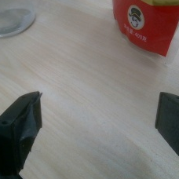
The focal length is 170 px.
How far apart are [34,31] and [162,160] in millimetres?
209

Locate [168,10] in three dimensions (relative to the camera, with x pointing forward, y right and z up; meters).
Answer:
(0.134, 0.061, 0.061)

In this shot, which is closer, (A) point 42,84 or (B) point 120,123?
(B) point 120,123

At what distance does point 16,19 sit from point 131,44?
169 millimetres

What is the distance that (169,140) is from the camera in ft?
0.29

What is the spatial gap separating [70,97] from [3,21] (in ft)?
0.55

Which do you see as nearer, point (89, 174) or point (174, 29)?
point (89, 174)

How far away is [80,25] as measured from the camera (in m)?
0.23

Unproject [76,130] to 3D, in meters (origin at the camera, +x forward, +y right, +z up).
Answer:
(0.143, -0.011, -0.035)

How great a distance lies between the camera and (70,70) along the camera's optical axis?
0.18m

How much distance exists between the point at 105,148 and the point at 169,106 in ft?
0.21

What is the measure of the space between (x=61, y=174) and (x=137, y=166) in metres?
0.06

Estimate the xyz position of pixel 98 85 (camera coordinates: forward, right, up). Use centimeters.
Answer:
(16.9, 0.9, 0.4)

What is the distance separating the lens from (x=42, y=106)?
0.522 feet

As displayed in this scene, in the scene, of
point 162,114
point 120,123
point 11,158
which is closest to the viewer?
point 11,158

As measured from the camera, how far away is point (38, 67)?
0.618 ft

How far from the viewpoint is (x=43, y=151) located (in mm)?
134

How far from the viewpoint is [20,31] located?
0.23 m

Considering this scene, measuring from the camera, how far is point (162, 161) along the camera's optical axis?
0.410 feet

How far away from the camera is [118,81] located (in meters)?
0.17

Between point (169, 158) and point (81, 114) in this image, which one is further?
point (81, 114)

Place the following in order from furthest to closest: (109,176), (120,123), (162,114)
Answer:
(120,123)
(109,176)
(162,114)

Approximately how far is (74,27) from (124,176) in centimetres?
18.2
